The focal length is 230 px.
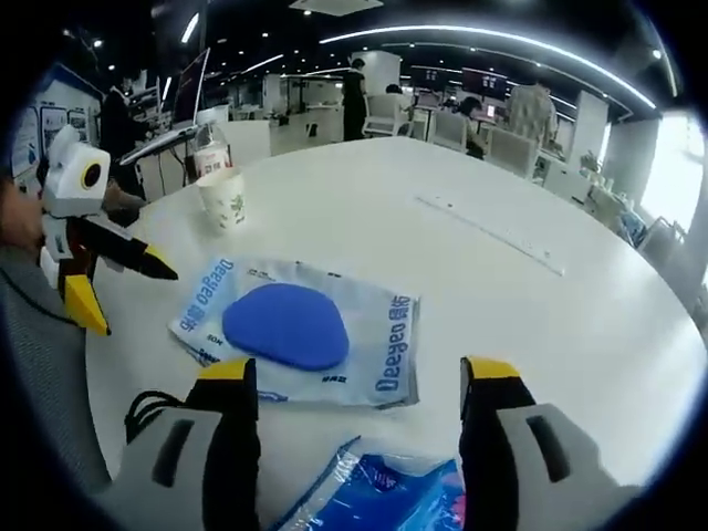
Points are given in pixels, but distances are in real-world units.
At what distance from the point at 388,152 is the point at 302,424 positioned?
2.421 ft

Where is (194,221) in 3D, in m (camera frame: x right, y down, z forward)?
(-0.278, -0.066, 0.323)

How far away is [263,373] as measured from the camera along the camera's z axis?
0.503ft

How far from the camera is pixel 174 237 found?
287 millimetres

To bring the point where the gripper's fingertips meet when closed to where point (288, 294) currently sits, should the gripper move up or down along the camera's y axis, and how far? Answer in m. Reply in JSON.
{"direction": "up", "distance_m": 0.025}

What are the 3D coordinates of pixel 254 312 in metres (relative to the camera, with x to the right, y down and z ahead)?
(-0.089, 0.045, 0.185)

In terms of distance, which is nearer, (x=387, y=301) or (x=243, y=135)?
(x=387, y=301)

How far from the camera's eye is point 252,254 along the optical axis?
0.864 feet

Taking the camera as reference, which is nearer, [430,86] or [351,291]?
[351,291]

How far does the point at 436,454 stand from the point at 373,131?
3.074 metres

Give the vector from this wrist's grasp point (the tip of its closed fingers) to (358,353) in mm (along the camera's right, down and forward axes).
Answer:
(-10, 14, 37)

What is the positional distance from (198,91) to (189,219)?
1.400 feet

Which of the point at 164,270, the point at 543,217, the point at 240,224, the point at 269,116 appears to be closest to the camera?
the point at 164,270

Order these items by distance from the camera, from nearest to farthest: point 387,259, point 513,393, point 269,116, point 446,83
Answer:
point 513,393 → point 387,259 → point 446,83 → point 269,116

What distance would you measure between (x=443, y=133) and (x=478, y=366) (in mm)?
2691

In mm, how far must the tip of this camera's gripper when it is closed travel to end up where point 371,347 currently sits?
41

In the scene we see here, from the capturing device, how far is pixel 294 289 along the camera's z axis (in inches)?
8.13

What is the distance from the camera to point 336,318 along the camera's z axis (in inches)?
7.32

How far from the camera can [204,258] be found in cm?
25.4

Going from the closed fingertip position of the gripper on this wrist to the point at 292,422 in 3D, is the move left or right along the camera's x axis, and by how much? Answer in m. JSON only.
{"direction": "left", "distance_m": 0.056}

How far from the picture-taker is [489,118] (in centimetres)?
224.3

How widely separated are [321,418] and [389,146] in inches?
32.48

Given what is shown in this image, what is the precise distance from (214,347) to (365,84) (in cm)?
385.4

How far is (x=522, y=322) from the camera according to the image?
19.8 cm

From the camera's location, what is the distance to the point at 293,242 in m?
0.285

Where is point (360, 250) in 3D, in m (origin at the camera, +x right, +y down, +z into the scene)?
(0.003, -0.012, 0.280)
